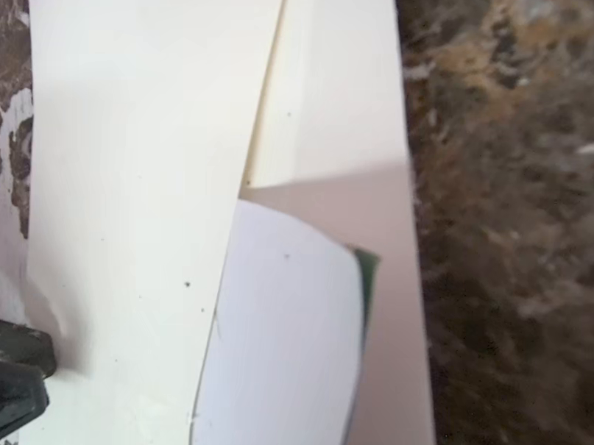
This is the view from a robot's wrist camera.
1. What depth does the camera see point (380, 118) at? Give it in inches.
Around 4.2 inches.
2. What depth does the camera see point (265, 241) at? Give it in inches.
Around 4.6 inches.
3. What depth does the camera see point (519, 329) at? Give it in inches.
Around 3.7 inches.
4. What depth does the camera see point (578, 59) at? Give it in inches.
Around 3.5 inches.
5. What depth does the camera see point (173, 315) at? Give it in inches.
Around 5.3 inches.
